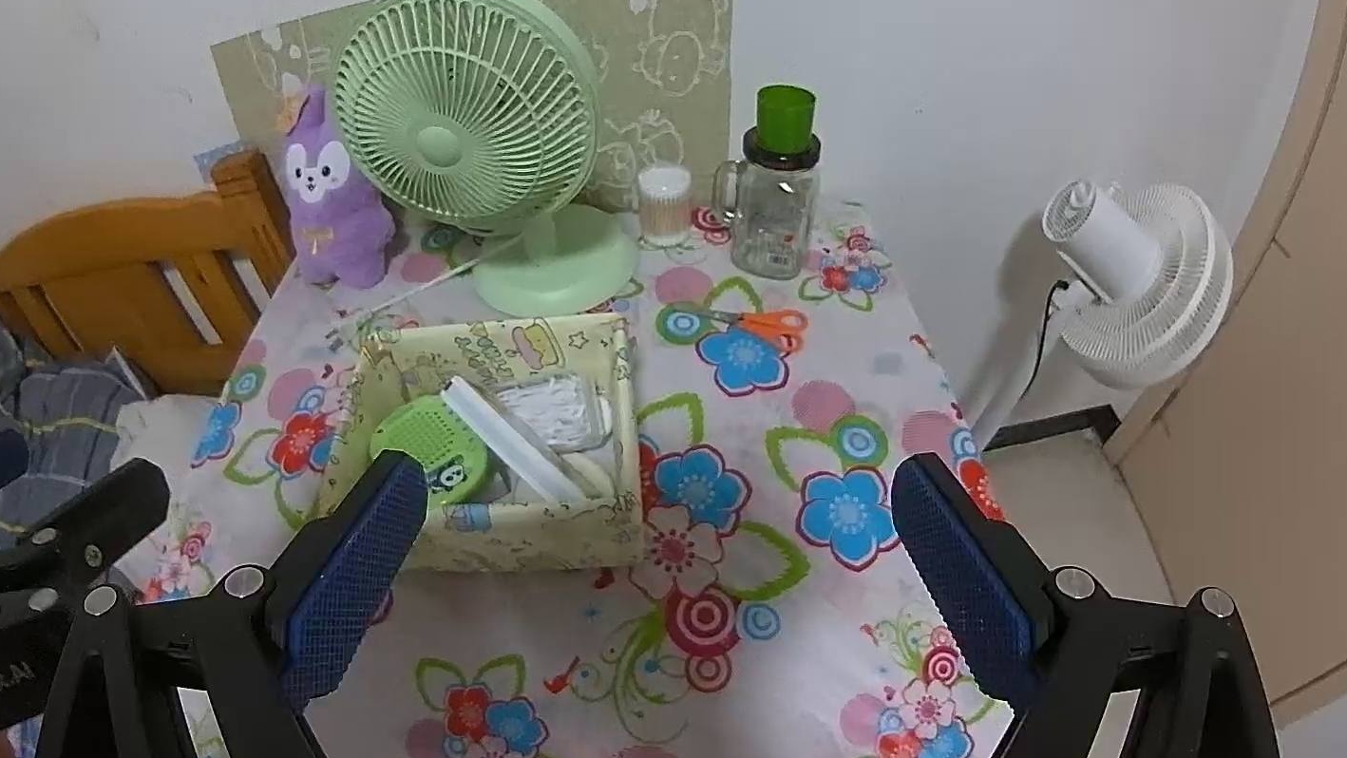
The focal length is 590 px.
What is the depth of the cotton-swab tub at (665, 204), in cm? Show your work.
Physical size ≈ 8.7 cm
Edges: (664, 164), (664, 246)
Size in pixels = 246 - 164 = 82 px
Depth = focal length * physical size / size in pixels = 590 * 8.7 / 82 = 62.6 cm
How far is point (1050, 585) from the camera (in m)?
0.06
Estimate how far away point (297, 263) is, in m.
0.64
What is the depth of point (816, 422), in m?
0.45
